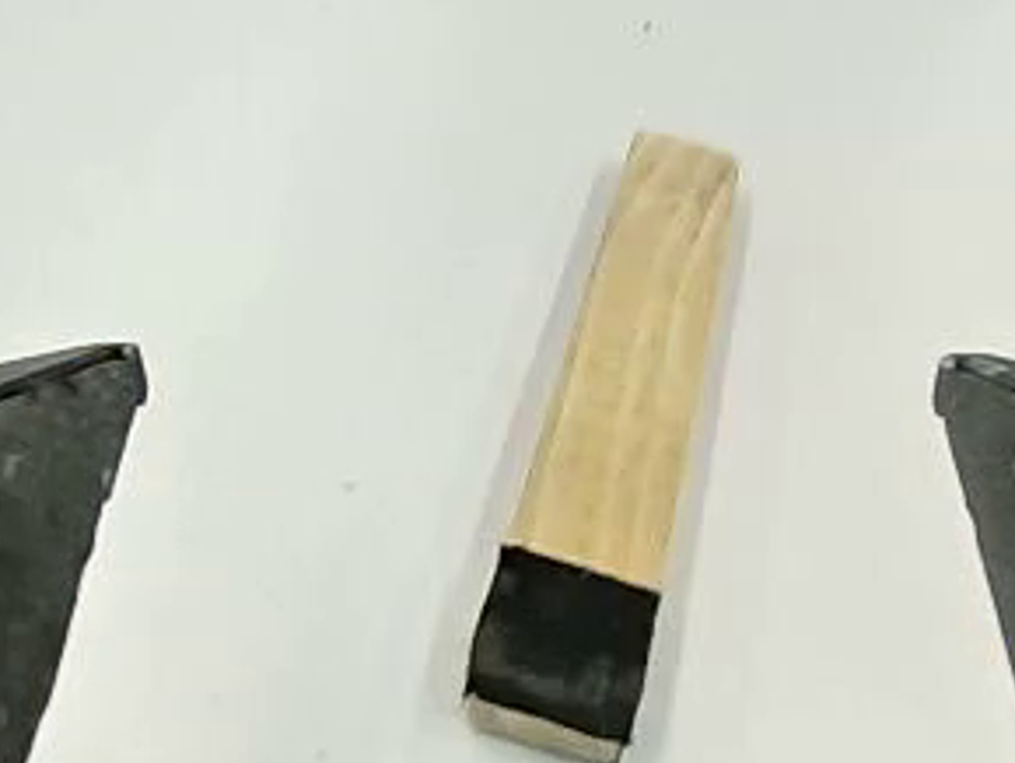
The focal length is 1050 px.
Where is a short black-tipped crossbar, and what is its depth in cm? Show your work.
Pixel: (614, 435)
Opposite edges: (540, 426), (692, 464)
Apparent size = √((692 − 540)² + (464 − 426)²) = 157 px
Actual size ≈ 2.5 cm
Depth = focal length × actual size / apparent size = 1050 × 2.5 / 157 = 16.7 cm
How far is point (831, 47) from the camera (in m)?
0.267
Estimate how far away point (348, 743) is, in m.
0.148
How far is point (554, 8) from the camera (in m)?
0.266
